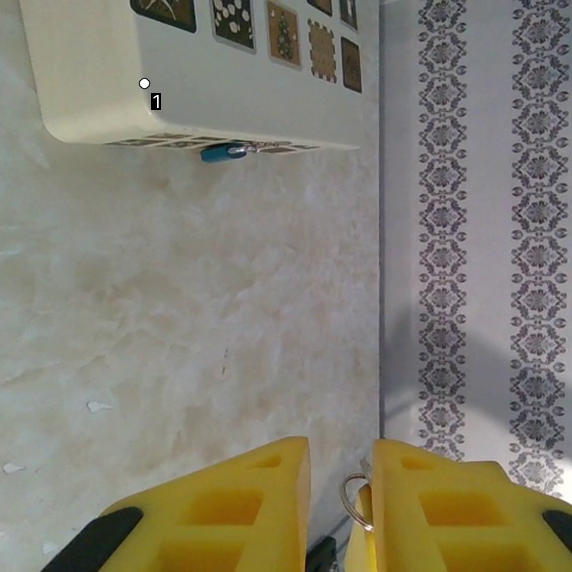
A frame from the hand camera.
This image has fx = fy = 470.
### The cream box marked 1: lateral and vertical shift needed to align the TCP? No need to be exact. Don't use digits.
Left by nine centimetres, then up by six centimetres.

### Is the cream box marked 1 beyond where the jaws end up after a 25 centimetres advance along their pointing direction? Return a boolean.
False

